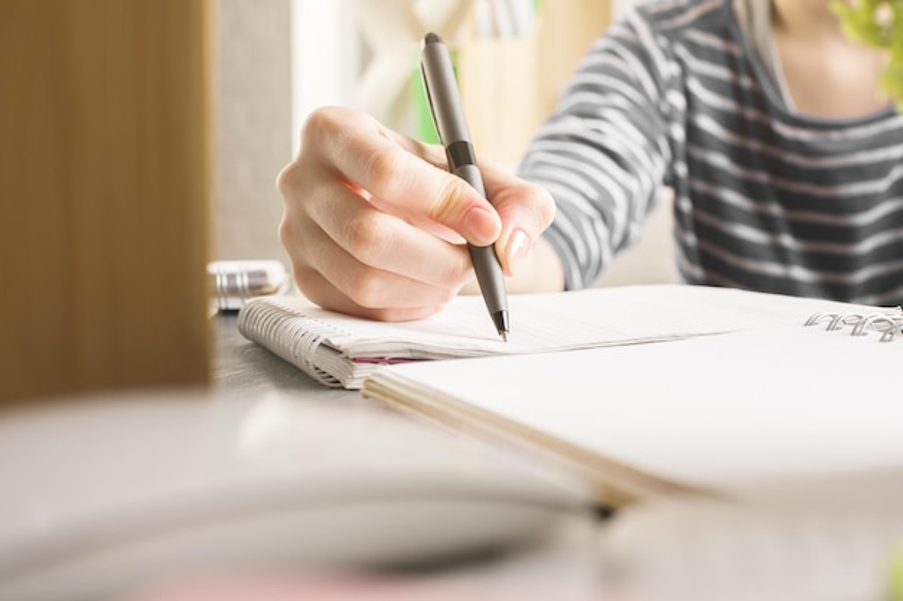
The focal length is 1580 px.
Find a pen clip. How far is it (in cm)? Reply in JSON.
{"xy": [430, 101], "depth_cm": 68.5}
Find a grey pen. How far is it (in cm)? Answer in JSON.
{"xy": [463, 166], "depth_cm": 66.9}
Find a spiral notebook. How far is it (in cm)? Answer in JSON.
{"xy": [528, 327], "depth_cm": 63.0}
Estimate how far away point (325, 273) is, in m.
0.676
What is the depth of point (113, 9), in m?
0.433
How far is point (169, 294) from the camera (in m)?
0.443
